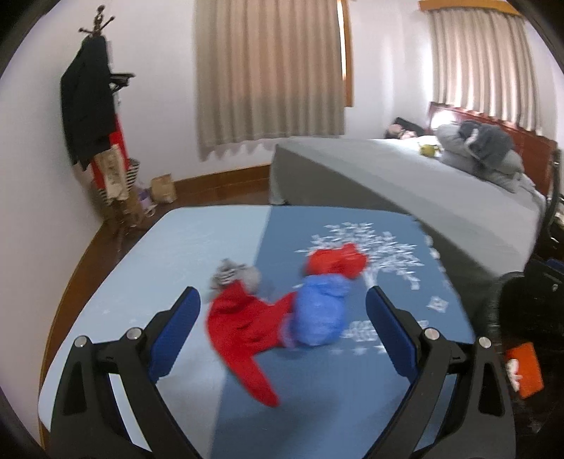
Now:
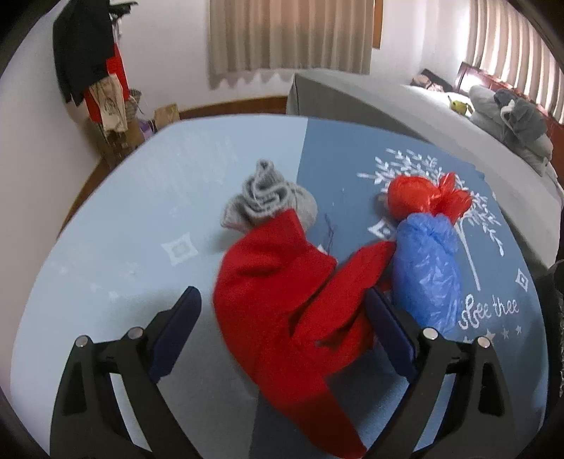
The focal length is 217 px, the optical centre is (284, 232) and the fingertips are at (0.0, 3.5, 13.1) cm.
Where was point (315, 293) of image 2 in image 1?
[255, 318]
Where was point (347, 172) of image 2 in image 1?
[289, 249]
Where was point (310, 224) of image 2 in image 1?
[255, 285]
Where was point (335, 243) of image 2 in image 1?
[272, 295]
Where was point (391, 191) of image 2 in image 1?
[309, 261]
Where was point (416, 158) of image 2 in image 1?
[350, 228]
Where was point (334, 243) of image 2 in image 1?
[271, 295]
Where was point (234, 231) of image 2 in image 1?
[217, 291]
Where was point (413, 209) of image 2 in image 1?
[318, 272]
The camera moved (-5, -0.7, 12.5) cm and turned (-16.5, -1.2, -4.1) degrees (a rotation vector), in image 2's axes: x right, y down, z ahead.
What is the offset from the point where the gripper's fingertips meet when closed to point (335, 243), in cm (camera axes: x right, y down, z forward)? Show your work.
Match in image 1: (272, 295)
Lens distortion: small
Corrected for the turn = (272, 295) rotated by (16.5, 1.2, 4.1) degrees = (275, 230)
Parallax in x = 275 - 335 = -60 px
Pixels from centre = 275 - 284 = -9 px
Depth = (focal length * move right - pixels from centre * move ahead) / parallax = (217 * (-5) - (-9) * 12.5) / (-60) = (-1085 - (-112.5)) / (-60) = -972.5 / (-60) = 16.2 cm
Right of the camera = (x - centre x) * depth / focal length = (335 - 284) * 16.2 / 217 = 3.8 cm
Down from the camera = (y - centre y) * depth / focal length = (243 - 232) * 16.2 / 217 = 0.8 cm
Offset = (right, down, depth) - fingertips = (3.8, 0.8, 16.2) - (0.0, 3.5, 13.1) = (3.8, -2.7, 3.1) cm
Between the fingers? no
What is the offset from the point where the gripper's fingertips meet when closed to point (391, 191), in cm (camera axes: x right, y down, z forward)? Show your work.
Match in image 1: (309, 261)
Lens distortion: too large to triangulate
Estimated depth ≈ 16.2 cm
Right of the camera ≈ 8.9 cm
Down from the camera ≈ -3.4 cm
Offset = (right, down, depth) - fingertips = (8.9, -3.4, 16.2) - (0.0, 3.5, 13.1) = (8.9, -6.9, 3.1) cm
Between the fingers? no
